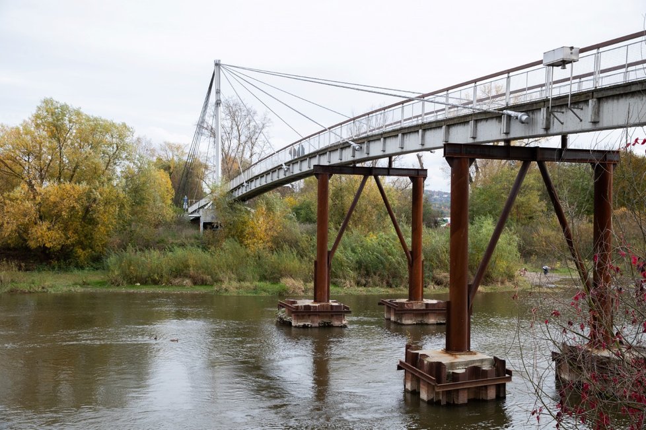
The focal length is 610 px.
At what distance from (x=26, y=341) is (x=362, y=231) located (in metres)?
20.7

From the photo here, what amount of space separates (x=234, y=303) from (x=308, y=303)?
5563 mm

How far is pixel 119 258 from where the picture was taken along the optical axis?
92.5 ft

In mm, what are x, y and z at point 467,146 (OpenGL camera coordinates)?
(2449, 1160, -10312)

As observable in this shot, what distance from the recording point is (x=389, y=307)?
17.5m

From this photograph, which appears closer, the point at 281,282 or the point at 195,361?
the point at 195,361

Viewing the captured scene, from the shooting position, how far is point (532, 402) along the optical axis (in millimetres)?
9492

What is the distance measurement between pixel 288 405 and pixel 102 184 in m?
25.5

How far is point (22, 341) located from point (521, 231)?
28.8 meters

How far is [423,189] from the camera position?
55.4ft

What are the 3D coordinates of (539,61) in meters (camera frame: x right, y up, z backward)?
(3.94, 2.79, -11.05)

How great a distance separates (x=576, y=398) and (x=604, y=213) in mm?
3148

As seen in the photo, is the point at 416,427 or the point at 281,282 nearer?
the point at 416,427

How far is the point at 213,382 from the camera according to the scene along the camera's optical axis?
1079cm

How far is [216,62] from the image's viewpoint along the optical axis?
41.8m

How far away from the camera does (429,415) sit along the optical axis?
360 inches

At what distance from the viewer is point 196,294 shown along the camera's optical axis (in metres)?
24.2

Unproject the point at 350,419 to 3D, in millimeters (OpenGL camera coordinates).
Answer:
(399, -2978, -8852)

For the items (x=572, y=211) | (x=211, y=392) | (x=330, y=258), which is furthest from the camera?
(x=330, y=258)

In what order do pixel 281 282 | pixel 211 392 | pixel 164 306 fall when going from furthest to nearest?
pixel 281 282 > pixel 164 306 > pixel 211 392

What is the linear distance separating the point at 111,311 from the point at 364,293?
32.6 feet

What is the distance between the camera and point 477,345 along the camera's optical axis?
46.0 feet

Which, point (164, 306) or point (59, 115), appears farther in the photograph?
point (59, 115)
